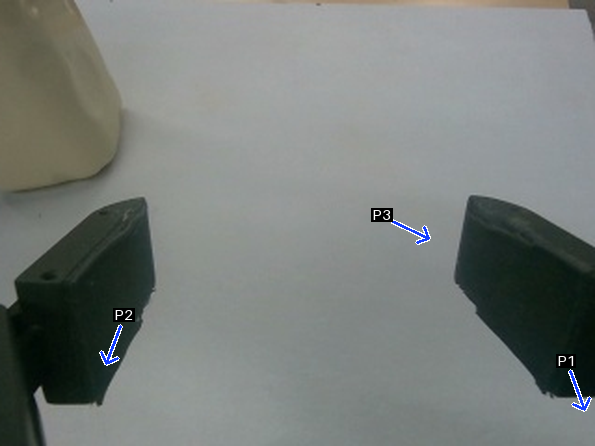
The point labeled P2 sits 3.0 inches from the camera.
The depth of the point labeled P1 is 6.1 inches.
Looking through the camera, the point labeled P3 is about 7.9 inches away.
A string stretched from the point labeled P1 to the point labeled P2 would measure 6.6 inches.
